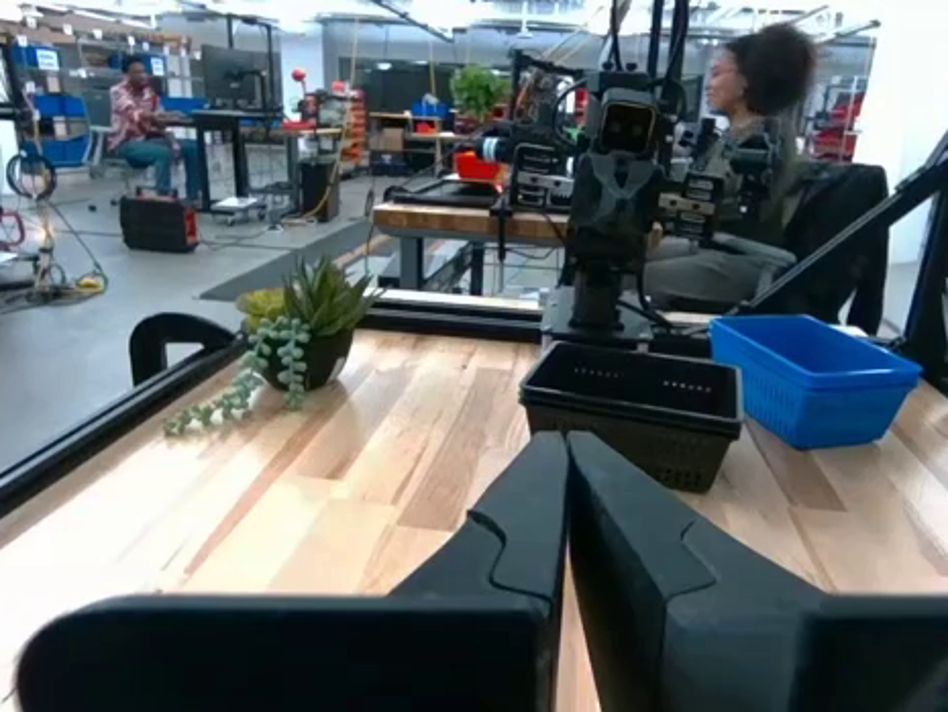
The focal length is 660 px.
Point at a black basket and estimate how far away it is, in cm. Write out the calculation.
Pixel: (688, 425)
Edge pixels: (522, 403), (739, 430)
Size in the image = √((739 − 522)² + (430 − 403)²) = 219 px
True size ≈ 15.0 cm
Depth = focal length × true size / size in the image = 660 × 15.0 / 219 = 45.2 cm
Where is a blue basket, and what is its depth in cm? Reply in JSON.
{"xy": [828, 386], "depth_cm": 51.4}
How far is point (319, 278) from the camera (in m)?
0.581
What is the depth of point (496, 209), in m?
1.722
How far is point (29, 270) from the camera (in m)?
3.590
